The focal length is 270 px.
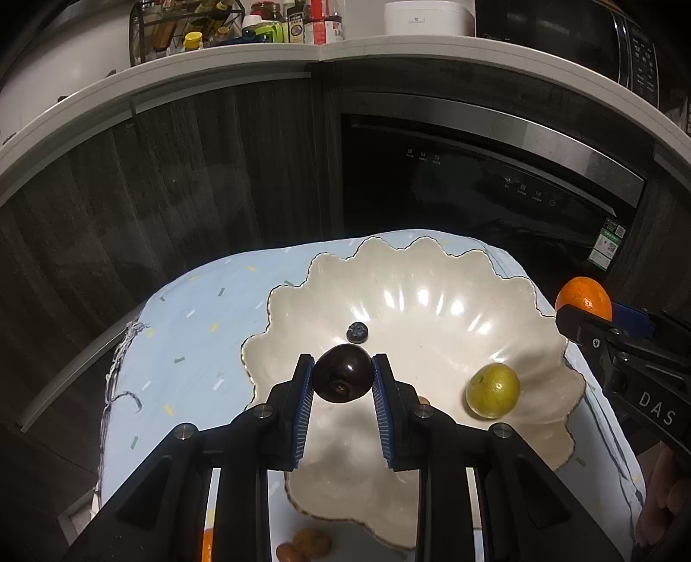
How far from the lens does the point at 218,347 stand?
0.884 ft

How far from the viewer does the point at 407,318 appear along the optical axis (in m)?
0.283

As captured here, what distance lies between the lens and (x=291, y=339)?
23.5 centimetres

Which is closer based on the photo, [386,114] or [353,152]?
[386,114]

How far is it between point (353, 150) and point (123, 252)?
49.9 centimetres

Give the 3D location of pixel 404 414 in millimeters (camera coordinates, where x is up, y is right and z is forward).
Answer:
(-38, 20, 75)

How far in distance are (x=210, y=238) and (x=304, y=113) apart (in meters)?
0.326

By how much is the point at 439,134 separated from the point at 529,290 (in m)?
0.316

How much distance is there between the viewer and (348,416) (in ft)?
0.690

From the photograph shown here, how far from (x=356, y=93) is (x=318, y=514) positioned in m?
0.615

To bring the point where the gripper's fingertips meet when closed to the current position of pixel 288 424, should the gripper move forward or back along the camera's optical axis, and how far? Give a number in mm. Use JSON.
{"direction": "back", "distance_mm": 58}

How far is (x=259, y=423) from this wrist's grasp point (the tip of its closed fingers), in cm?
6.6

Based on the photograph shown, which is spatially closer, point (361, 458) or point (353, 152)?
point (361, 458)

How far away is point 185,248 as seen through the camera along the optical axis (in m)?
0.420

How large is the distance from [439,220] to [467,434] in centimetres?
49.0

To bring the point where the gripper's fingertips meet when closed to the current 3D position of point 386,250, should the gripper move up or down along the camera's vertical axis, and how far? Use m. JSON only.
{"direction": "up", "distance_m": 0.083}

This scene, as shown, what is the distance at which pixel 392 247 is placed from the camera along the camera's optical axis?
28.9 cm

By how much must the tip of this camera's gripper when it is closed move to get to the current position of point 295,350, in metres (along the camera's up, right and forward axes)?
(-0.017, -0.043, 0.105)

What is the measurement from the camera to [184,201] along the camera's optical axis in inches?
14.83

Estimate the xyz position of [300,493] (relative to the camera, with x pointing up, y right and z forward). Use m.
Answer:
(-0.117, -0.024, 0.122)

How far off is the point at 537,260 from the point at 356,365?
0.448 meters

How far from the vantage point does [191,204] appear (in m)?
0.390

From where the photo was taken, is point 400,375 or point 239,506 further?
point 400,375

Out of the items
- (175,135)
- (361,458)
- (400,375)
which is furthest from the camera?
(175,135)

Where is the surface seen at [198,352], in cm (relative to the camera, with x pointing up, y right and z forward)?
(-6.7, -16.2, 26.3)

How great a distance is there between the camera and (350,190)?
1.963ft

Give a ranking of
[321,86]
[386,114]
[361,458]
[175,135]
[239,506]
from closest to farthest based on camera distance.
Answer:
1. [239,506]
2. [361,458]
3. [175,135]
4. [386,114]
5. [321,86]
